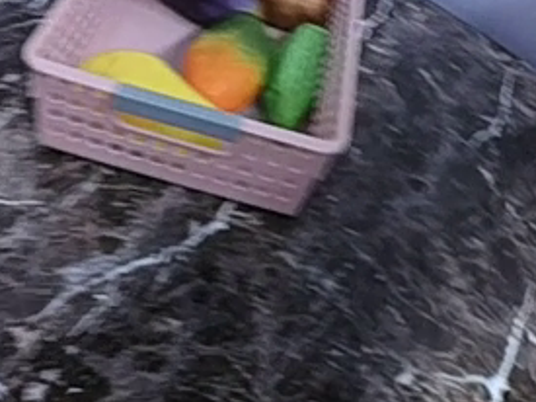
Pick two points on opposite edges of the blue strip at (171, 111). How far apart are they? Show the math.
Actual span ≈ 7.7 cm
Edges: (116, 96), (240, 131)
Span in the image = sqrt((240 - 116)^2 + (131 - 96)^2) = 129 px
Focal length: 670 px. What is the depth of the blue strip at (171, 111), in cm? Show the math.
Depth = focal length * actual span / span in the image = 670 * 7.7 / 129 = 40.0 cm
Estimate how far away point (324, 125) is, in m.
0.465
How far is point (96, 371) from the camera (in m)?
0.344
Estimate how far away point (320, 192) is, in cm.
49.5
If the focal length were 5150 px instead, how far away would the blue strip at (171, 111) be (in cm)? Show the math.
Depth = focal length * actual span / span in the image = 5150 * 7.7 / 129 = 307.4 cm
